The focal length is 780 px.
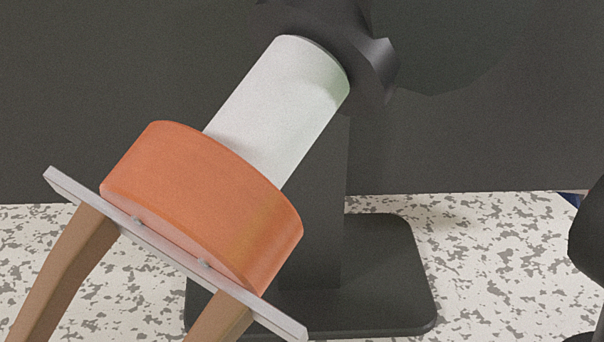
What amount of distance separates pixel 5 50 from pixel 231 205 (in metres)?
0.363

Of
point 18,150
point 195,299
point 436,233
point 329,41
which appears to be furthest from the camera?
point 436,233

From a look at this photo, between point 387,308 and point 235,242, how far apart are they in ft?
1.339

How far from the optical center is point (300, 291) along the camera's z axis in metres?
0.692

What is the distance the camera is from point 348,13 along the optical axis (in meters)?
0.324

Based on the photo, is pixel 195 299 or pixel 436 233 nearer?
pixel 195 299

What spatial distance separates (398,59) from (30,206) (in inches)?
22.70

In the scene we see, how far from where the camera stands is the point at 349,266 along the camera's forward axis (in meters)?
0.722

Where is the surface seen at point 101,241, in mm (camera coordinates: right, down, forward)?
(-83, 29, 323)

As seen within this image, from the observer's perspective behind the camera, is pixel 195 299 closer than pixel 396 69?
No

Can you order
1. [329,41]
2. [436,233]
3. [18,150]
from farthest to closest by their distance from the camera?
[436,233]
[18,150]
[329,41]

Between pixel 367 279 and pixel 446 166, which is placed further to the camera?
pixel 367 279

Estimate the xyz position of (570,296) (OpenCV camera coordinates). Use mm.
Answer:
(245, 115, 708)

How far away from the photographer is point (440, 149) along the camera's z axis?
655mm

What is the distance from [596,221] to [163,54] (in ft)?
1.086

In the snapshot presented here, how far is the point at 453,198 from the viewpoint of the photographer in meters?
0.837

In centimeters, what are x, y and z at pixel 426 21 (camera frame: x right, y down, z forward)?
(5.4, -6.5, 33.7)

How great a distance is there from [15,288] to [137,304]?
4.55 inches

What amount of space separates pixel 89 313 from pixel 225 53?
10.35 inches

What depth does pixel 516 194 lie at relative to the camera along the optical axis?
846 mm

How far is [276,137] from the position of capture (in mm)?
322

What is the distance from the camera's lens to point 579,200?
5.756ft

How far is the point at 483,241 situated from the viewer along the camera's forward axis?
30.46 inches
